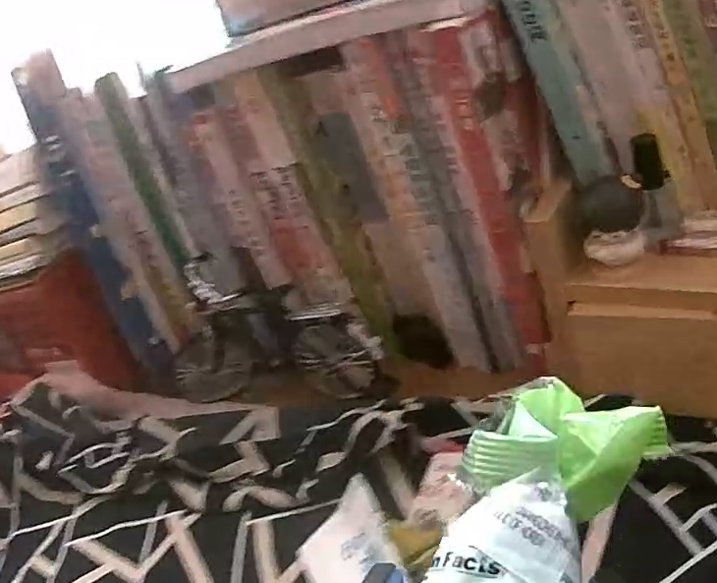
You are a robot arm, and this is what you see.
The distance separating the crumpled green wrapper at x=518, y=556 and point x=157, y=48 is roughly 416 mm.
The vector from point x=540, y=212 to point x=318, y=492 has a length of 204 mm.
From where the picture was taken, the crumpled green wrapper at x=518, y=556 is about 114 mm away.
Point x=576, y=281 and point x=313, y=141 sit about 180 mm from each other.
